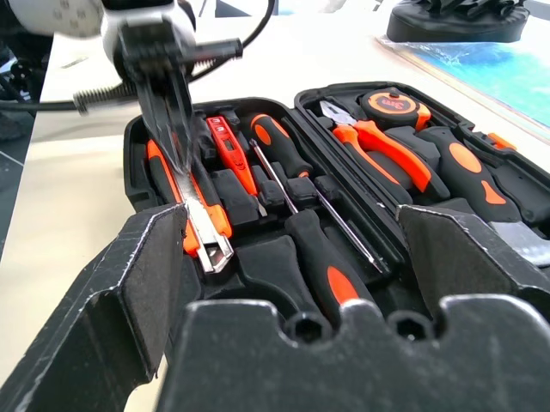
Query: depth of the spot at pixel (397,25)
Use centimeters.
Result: 48.8 cm
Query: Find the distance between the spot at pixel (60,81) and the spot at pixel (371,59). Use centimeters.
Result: 40.5 cm
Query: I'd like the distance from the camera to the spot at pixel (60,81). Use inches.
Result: 15.3 in
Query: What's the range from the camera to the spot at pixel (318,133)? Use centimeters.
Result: 28.3 cm
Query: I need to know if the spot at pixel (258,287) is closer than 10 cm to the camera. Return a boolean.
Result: false
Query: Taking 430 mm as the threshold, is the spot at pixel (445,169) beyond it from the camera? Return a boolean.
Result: false
